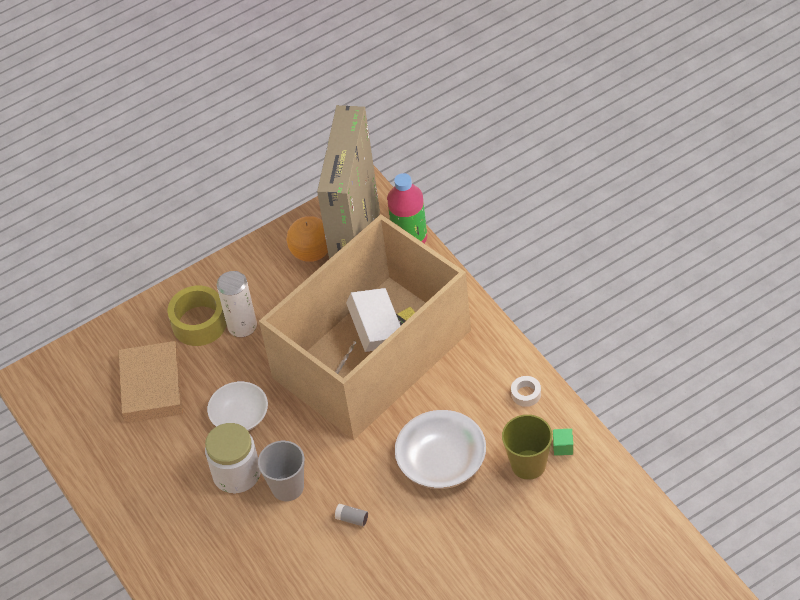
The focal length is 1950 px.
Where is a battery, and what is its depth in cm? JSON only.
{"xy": [351, 515], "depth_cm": 321.2}
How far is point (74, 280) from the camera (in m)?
4.760
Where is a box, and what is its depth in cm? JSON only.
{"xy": [347, 179], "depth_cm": 329.9}
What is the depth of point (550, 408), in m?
3.334
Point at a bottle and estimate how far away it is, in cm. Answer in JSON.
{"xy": [407, 207], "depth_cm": 347.2}
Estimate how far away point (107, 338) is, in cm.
350.2
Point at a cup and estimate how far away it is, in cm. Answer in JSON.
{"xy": [527, 445], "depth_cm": 327.4}
